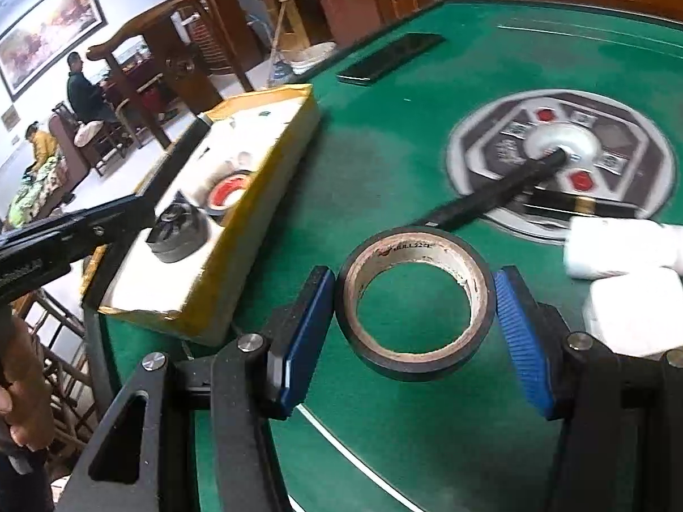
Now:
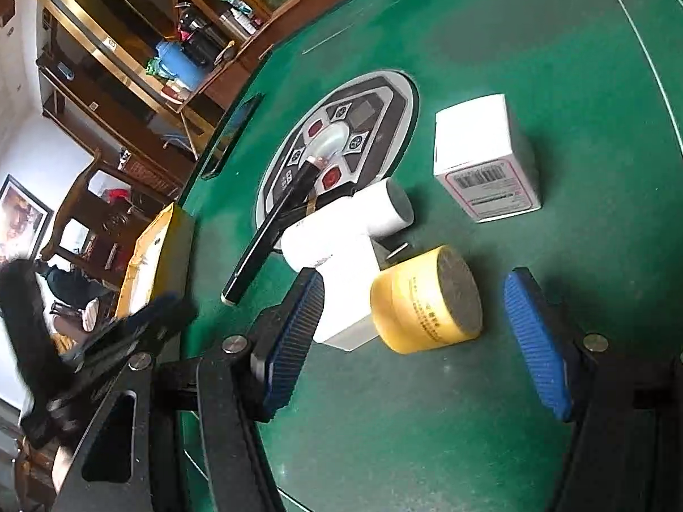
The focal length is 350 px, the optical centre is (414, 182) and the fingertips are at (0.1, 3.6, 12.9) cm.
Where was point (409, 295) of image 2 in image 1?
out of view
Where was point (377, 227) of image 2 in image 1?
[682, 267]
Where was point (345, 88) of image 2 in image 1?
[581, 95]
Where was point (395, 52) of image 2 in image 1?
[639, 96]
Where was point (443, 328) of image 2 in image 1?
out of view
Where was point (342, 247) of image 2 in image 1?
[641, 270]
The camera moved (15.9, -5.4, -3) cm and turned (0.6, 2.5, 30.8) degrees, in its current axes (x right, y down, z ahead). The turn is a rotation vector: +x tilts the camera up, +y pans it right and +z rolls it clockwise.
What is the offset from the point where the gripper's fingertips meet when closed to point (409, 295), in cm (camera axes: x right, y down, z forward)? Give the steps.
In image 1: out of view, so can't triangulate
Estimated depth ~ 12.4 cm
Right of the camera ~ -0.2 cm
Down from the camera ~ 4.2 cm
Offset = (right, down, depth) - fingertips = (-0.2, 4.2, 12.4) - (0.1, 3.6, 12.9) = (-0.3, 0.6, -0.5) cm
Would closing now pinch that exact spot? yes
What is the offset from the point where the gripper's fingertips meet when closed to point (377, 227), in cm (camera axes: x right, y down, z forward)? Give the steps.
In image 1: (682, 267)
Lens distortion: too large to triangulate
Estimated depth ~ 18.0 cm
Right of the camera = (x - centre x) * depth / focal length = (377 - 414) * 18.0 / 350 = -1.9 cm
Down from the camera = (y - centre y) * depth / focal length = (227 - 182) * 18.0 / 350 = 2.3 cm
Offset = (right, down, depth) - fingertips = (-1.9, 2.3, 18.0) - (0.1, 3.6, 12.9) = (-2.0, -1.3, 5.1) cm
Would closing now pinch that exact spot? no
